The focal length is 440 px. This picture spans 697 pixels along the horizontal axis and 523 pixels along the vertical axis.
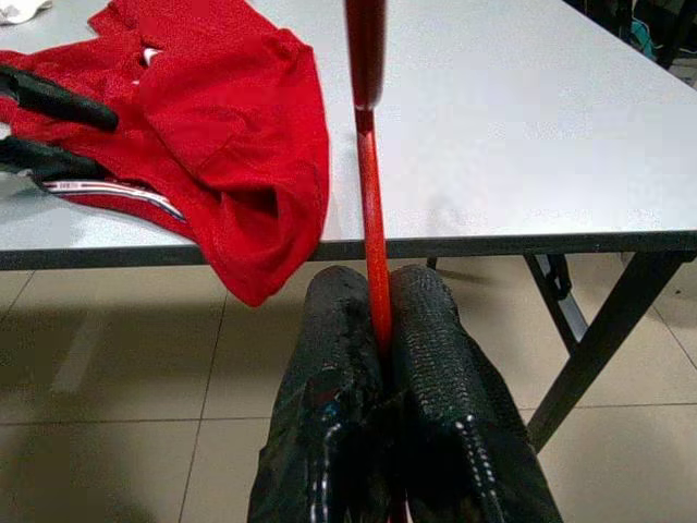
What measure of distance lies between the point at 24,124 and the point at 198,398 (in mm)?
743

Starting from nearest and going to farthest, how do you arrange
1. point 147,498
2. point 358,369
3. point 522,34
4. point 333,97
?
1. point 358,369
2. point 333,97
3. point 522,34
4. point 147,498

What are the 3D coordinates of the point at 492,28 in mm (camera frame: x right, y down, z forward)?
(168, -268, 509)

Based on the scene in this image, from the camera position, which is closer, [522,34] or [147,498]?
[522,34]

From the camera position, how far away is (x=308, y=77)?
39.0cm

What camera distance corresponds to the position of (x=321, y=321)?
71 mm

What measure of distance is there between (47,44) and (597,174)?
21.18 inches

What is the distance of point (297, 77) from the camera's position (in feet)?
1.27

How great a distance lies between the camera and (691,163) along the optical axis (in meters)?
0.31

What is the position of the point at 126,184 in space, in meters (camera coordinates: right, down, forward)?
(-0.139, -0.046, 0.274)

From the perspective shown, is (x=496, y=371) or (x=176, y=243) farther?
(x=176, y=243)

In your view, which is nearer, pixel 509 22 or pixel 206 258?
pixel 206 258

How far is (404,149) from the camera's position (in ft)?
1.05

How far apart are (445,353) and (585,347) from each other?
1.540 ft

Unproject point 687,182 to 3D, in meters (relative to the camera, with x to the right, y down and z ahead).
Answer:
(0.228, -0.051, 0.294)

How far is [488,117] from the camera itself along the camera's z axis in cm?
35.5

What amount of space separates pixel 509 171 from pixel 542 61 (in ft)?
0.70

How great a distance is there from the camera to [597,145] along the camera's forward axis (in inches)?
12.87

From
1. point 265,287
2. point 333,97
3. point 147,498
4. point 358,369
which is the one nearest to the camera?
point 358,369

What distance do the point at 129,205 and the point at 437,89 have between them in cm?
27.2

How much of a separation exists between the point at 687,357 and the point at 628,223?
3.087 ft

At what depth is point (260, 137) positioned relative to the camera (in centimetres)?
28.3

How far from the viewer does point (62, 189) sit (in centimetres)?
27.4
